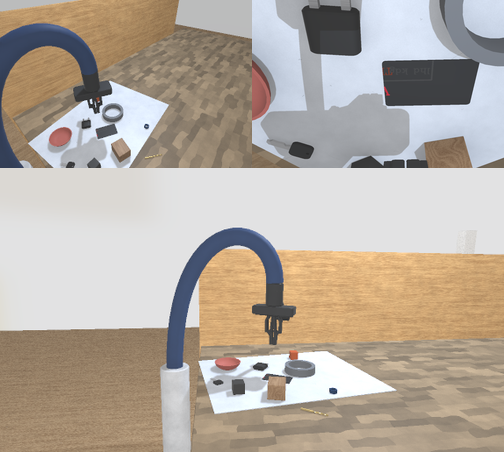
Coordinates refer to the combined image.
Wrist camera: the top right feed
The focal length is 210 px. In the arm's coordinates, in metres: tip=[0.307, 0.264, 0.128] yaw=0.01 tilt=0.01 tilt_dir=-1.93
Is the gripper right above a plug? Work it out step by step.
Plug: pixel (332, 28)
Going straight down, the gripper lands at: (403, 63)
Offset right in the image ~ -0.050 m
Offset up in the image ~ 0.041 m
Image right, in the arm's axes = (cos(yaw), sin(yaw)) = (cos(0.01), sin(0.01)) = (1.000, 0.010)
Image up, in the arm's axes = (-sin(yaw), cos(yaw)) = (-0.010, 1.000)
Move = offset right * image right + offset up * image up = -0.050 * (1.000, 0.010) + 0.041 * (-0.010, 1.000) = (-0.050, 0.041) m
Target = tip + move = (0.307, 0.264) + (-0.050, 0.041) = (0.257, 0.305) m
Length of the move = sqrt((-0.050)**2 + 0.041**2) = 0.065 m
Lined up (within 0.02 m)? 0.065 >= 0.02, so no
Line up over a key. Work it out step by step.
Key: pixel (294, 148)
Going straight down, the gripper lands at: (403, 63)
Offset right in the image ~ -0.135 m
Offset up in the image ~ -0.116 m
Image right, in the arm's axes = (cos(yaw), sin(yaw)) = (cos(0.01), sin(0.01)) = (1.000, 0.010)
Image up, in the arm's axes = (-sin(yaw), cos(yaw)) = (-0.010, 1.000)
Move = offset right * image right + offset up * image up = -0.135 * (1.000, 0.010) + (-0.116) * (-0.010, 1.000) = (-0.134, -0.117) m
Target = tip + move = (0.307, 0.264) + (-0.134, -0.117) = (0.173, 0.147) m
Length of the move = sqrt((-0.134)**2 + (-0.117)**2) = 0.178 m
Lined up to begin with (within 0.02 m)? 0.178 >= 0.02, so no
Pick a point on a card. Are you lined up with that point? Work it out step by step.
Card: pixel (429, 82)
Going straight down, the gripper lands at: (403, 63)
Offset right in the image ~ 0.024 m
Offset up in the image ~ -0.021 m
Image right, in the arm's axes = (cos(yaw), sin(yaw)) = (cos(0.01), sin(0.01)) = (1.000, 0.010)
Image up, in the arm's axes = (-sin(yaw), cos(yaw)) = (-0.010, 1.000)
Move = offset right * image right + offset up * image up = 0.024 * (1.000, 0.010) + (-0.021) * (-0.010, 1.000) = (0.024, -0.021) m
Target = tip + move = (0.307, 0.264) + (0.024, -0.021) = (0.331, 0.243) m
Length of the move = sqrt(0.024**2 + (-0.021)**2) = 0.032 m
Lined up (within 0.02 m)? 0.032 >= 0.02, so no
